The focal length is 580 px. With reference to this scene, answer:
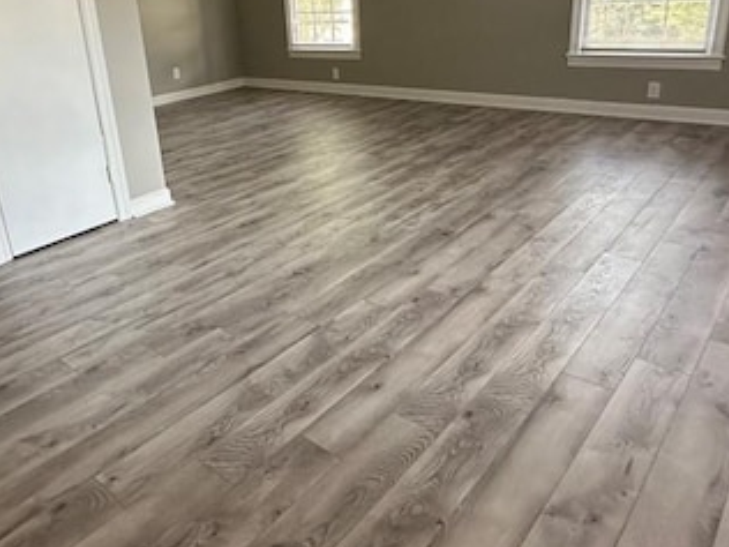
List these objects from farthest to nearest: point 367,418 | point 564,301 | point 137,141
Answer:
point 137,141 → point 564,301 → point 367,418

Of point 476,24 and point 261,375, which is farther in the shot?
point 476,24

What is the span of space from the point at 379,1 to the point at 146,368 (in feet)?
17.2

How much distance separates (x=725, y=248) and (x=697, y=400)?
1200mm

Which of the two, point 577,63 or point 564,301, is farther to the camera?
point 577,63

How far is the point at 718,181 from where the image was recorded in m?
3.63

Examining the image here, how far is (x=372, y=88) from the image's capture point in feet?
21.3

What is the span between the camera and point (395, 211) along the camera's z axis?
3365 millimetres

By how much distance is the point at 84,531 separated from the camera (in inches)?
59.0

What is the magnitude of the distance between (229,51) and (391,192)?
4941 mm

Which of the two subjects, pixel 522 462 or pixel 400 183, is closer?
pixel 522 462

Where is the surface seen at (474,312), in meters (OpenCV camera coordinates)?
(0.41, 0.13, 2.40)

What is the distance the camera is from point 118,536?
4.89 ft

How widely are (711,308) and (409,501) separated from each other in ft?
4.98

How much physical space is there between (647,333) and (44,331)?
2.34 m

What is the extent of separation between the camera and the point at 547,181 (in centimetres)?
374

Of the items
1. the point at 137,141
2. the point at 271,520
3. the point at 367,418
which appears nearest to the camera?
the point at 271,520

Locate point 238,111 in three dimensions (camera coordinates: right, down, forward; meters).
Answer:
(-1.45, -1.85, 6.16)

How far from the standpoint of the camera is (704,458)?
1.77m

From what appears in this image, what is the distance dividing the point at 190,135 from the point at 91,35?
8.16 ft

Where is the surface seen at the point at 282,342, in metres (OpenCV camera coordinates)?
(-0.33, 0.24, 2.23)

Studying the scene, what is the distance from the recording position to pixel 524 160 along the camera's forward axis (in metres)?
4.14

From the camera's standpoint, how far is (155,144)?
11.3 ft
